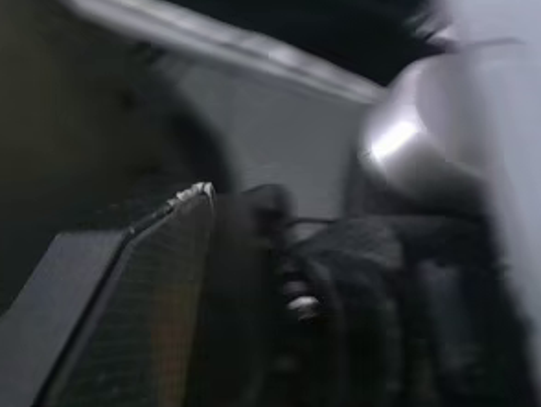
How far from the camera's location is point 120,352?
75 mm

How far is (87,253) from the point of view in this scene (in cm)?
8.0

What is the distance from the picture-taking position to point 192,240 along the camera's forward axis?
97 millimetres

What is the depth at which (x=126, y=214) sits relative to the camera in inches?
3.57

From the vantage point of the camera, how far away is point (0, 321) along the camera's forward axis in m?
0.073
